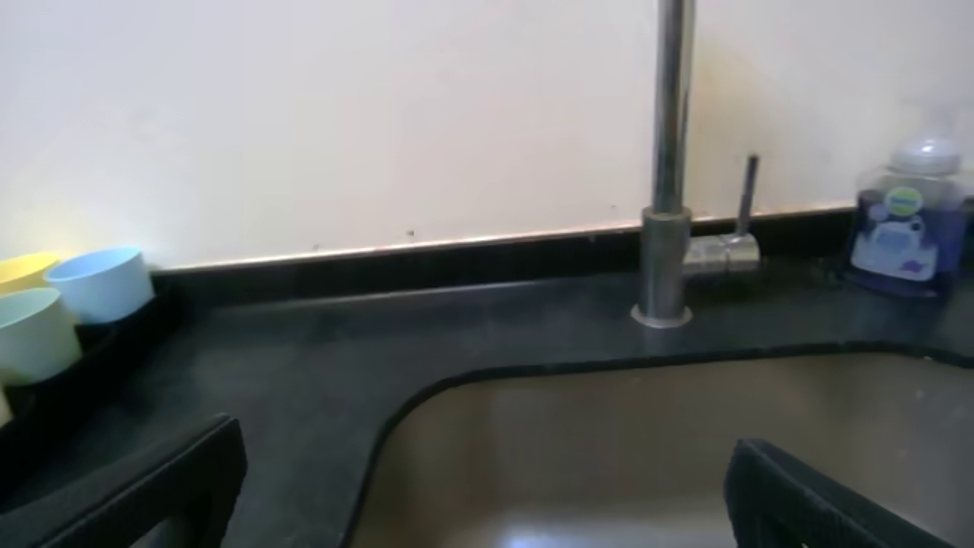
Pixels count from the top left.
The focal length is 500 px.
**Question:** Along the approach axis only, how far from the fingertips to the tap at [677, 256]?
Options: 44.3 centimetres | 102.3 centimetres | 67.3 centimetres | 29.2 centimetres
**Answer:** 29.2 centimetres

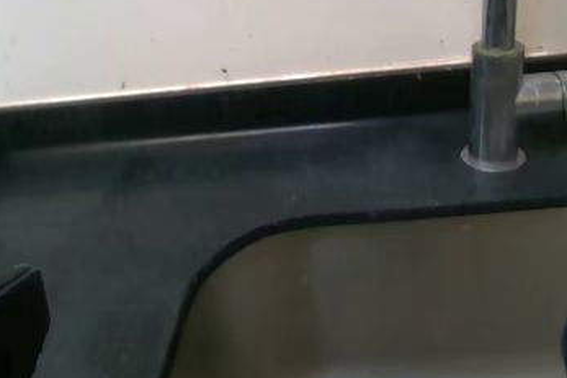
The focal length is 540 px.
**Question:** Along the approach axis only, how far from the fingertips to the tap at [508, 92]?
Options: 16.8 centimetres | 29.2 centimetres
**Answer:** 29.2 centimetres

